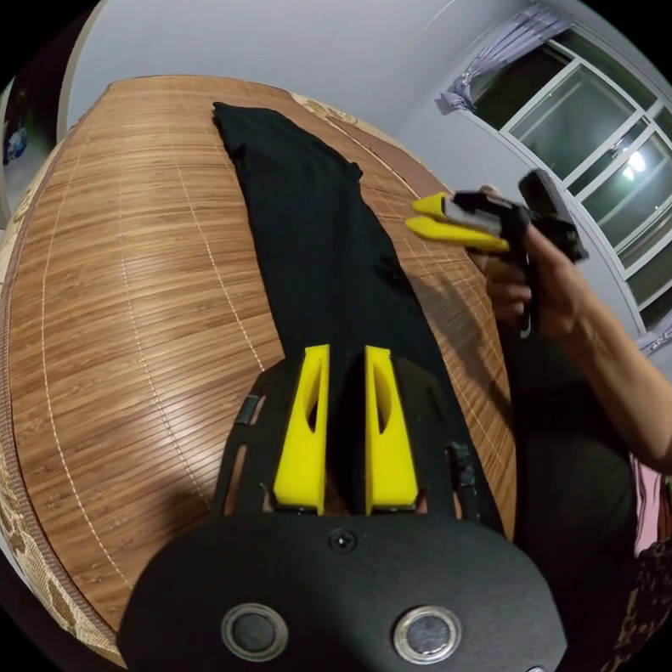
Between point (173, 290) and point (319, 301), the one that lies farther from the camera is point (319, 301).
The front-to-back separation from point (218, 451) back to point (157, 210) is 7 centimetres.
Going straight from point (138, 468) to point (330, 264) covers 28 centimetres.
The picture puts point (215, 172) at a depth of 29 centimetres.
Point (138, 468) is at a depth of 10 centimetres.
